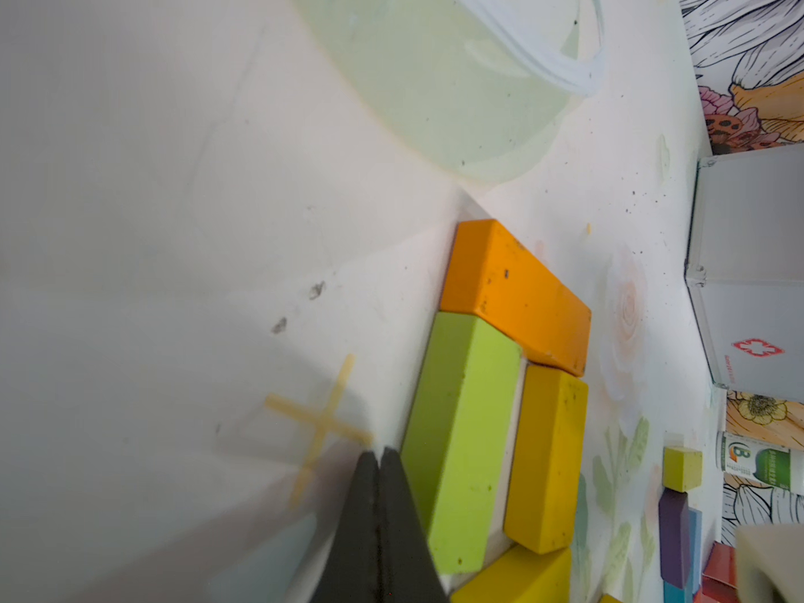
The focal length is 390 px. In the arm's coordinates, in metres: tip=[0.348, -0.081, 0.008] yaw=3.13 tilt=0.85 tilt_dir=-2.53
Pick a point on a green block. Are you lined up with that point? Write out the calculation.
Green block: pixel (458, 435)
Spot straight below the gripper: (371, 467)
Gap right in the picture ≈ 0.020 m
Gap up in the picture ≈ 0.006 m
Picture right, in the arm's axes = (cos(yaw), sin(yaw)) = (cos(3.13), sin(3.13)) = (-1.000, 0.012)
Picture up, in the arm's axes = (-sin(yaw), cos(yaw)) = (-0.012, -1.000)
Move = gap right * picture right + gap up * picture up = 0.020 * (-1.000, 0.012) + 0.006 * (-0.012, -1.000) = (-0.020, -0.006) m
Target = tip + move = (0.348, -0.081) + (-0.020, -0.006) = (0.328, -0.087) m
Distance to move = sqrt((-0.020)^2 + (-0.006)^2) = 0.021 m
Lined up (within 0.02 m)? 0.021 >= 0.02, so no
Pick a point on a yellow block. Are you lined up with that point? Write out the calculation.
Yellow block: pixel (546, 459)
Spot straight below the gripper: (371, 467)
Gap right in the picture ≈ 0.074 m
Gap up in the picture ≈ -0.019 m (measured parallel to the ground, though from here the point appears above the landing spot)
Picture right, in the arm's axes = (cos(yaw), sin(yaw)) = (cos(3.13), sin(3.13)) = (-1.000, 0.012)
Picture up, in the arm's axes = (-sin(yaw), cos(yaw)) = (-0.012, -1.000)
Move = gap right * picture right + gap up * picture up = 0.074 * (-1.000, 0.012) + (-0.019) * (-0.012, -1.000) = (-0.074, 0.020) m
Target = tip + move = (0.348, -0.081) + (-0.074, 0.020) = (0.274, -0.061) m
Distance to move = sqrt((-0.074)^2 + 0.020^2) = 0.077 m
Lined up (within 0.02 m)? 0.077 >= 0.02, so no
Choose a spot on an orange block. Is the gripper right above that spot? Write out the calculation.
Orange block: pixel (514, 294)
Spot straight below the gripper: (371, 467)
Gap right in the picture ≈ 0.050 m
Gap up in the picture ≈ 0.040 m
Picture right, in the arm's axes = (cos(yaw), sin(yaw)) = (cos(3.13), sin(3.13)) = (-1.000, 0.012)
Picture up, in the arm's axes = (-sin(yaw), cos(yaw)) = (-0.012, -1.000)
Move = gap right * picture right + gap up * picture up = 0.050 * (-1.000, 0.012) + 0.040 * (-0.012, -1.000) = (-0.050, -0.039) m
Target = tip + move = (0.348, -0.081) + (-0.050, -0.039) = (0.298, -0.120) m
Distance to move = sqrt((-0.050)^2 + (-0.039)^2) = 0.063 m
Lined up (within 0.02 m)? 0.063 >= 0.02, so no
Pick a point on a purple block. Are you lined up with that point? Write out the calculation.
Purple block: pixel (675, 536)
Spot straight below the gripper: (371, 467)
Gap right in the picture ≈ 0.304 m
Gap up in the picture ≈ -0.157 m
Picture right, in the arm's axes = (cos(yaw), sin(yaw)) = (cos(3.13), sin(3.13)) = (-1.000, 0.012)
Picture up, in the arm's axes = (-sin(yaw), cos(yaw)) = (-0.012, -1.000)
Move = gap right * picture right + gap up * picture up = 0.304 * (-1.000, 0.012) + (-0.157) * (-0.012, -1.000) = (-0.302, 0.161) m
Target = tip + move = (0.348, -0.081) + (-0.302, 0.161) = (0.046, 0.080) m
Distance to move = sqrt((-0.302)^2 + 0.161^2) = 0.342 m
Lined up (within 0.02 m)? 0.342 >= 0.02, so no
